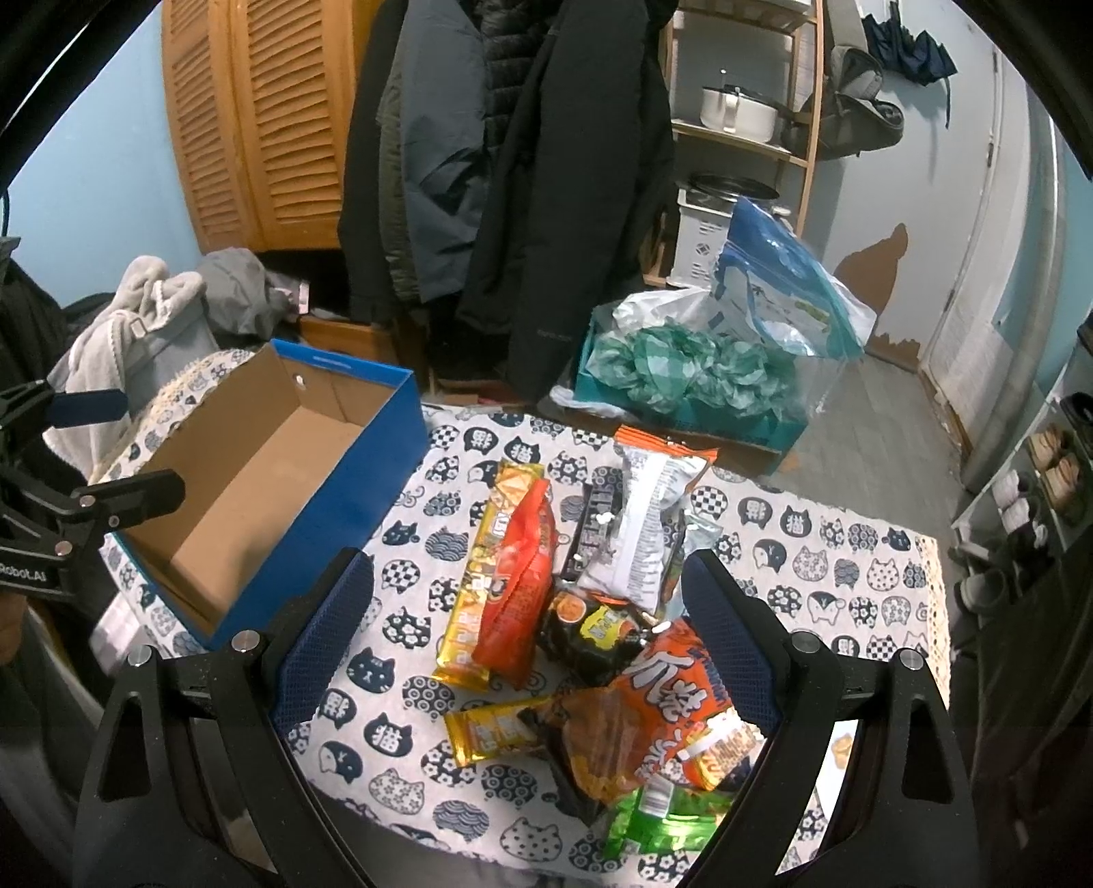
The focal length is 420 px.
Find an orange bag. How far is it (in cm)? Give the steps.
Position in the image: (525, 559)
Edges: (493, 574), (550, 589)
Apparent size = sqrt((550 - 493)^2 + (589 - 574)^2) = 59 px
Real size ≈ 4.2 cm
Distance = focal length * real size / apparent size = 420 * 4.2 / 59 = 29.9 cm
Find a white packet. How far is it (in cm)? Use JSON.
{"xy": [628, 568], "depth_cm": 29.9}
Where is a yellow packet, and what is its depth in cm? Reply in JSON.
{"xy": [514, 482], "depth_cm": 38.4}
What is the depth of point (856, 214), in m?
0.96
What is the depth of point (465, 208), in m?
0.61
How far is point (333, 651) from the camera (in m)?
0.08
